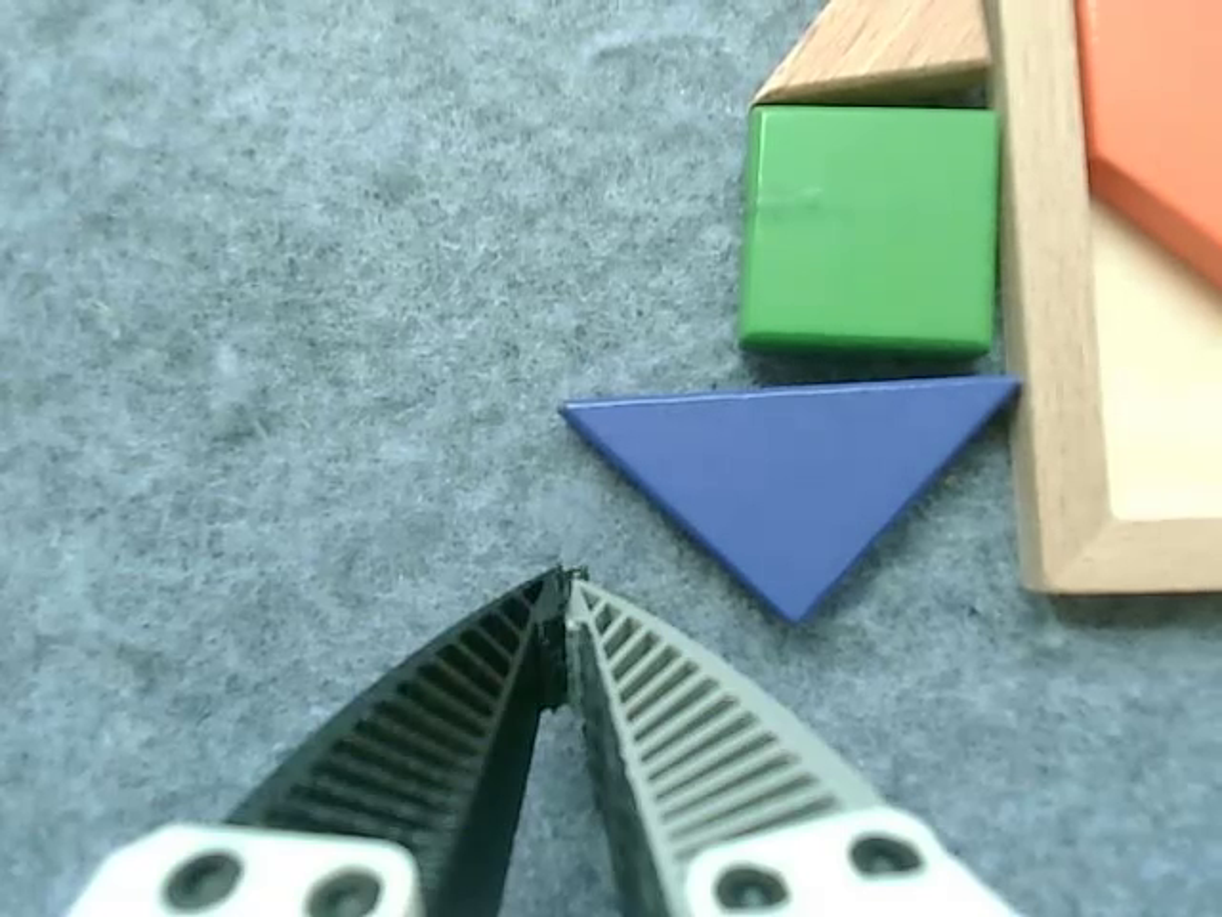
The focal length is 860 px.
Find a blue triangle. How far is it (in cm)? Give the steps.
Location: (783, 478)
Edge pixels: (788, 389), (803, 618)
Apparent size = sqrt((803 - 788)**2 + (618 - 389)**2) = 229 px
True size ~ 3.1 cm
Distance from the camera = focal length * true size / apparent size = 860 * 3.1 / 229 = 11.6 cm
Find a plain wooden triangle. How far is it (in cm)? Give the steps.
Location: (884, 52)
Edge pixels: (791, 51), (988, 51)
Apparent size = 988 - 791 = 197 px
True size ~ 2.6 cm
Distance from the camera = focal length * true size / apparent size = 860 * 2.6 / 197 = 11.4 cm
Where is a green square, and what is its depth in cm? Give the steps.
Location: (871, 201)
Edge pixels: (747, 223), (995, 233)
Apparent size = sqrt((995 - 747)**2 + (233 - 223)**2) = 248 px
True size ~ 3.3 cm
Distance from the camera = focal length * true size / apparent size = 860 * 3.3 / 248 = 11.4 cm
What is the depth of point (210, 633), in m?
0.13
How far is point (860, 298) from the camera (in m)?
0.12
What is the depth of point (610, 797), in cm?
9.7
